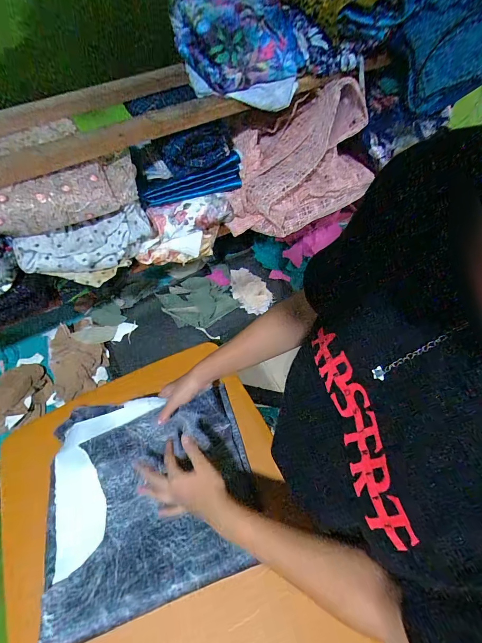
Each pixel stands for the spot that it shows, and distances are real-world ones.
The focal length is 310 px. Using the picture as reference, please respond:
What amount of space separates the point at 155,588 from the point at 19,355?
2.137 feet

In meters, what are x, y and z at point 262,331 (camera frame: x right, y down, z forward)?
(0.033, 0.015, 0.481)

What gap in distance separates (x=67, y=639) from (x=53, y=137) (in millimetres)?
709

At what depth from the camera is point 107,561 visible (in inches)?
19.00

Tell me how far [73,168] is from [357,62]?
0.48m

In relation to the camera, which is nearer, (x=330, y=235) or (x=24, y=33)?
(x=24, y=33)

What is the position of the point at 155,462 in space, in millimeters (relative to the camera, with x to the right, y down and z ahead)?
(-153, 251, 558)

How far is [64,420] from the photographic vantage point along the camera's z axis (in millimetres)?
632

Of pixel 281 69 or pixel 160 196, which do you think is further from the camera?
pixel 160 196

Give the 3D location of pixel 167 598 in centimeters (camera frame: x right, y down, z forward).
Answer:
(-10.4, 39.4, 44.6)

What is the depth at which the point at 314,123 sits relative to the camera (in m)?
0.58

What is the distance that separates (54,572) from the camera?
0.47m

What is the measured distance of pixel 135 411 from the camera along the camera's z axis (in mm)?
591

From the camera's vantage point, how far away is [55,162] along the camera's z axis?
435 mm

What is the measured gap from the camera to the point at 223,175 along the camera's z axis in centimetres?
58.5

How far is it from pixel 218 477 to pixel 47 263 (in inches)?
16.64

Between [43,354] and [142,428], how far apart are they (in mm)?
411

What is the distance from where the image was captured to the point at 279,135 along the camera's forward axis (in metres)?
0.61

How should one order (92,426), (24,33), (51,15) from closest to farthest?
(51,15) → (24,33) → (92,426)

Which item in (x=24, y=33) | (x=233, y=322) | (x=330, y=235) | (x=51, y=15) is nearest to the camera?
(x=51, y=15)

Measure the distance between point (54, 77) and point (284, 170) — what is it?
436 millimetres

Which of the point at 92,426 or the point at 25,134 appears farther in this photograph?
the point at 92,426

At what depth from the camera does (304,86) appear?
20.41 inches
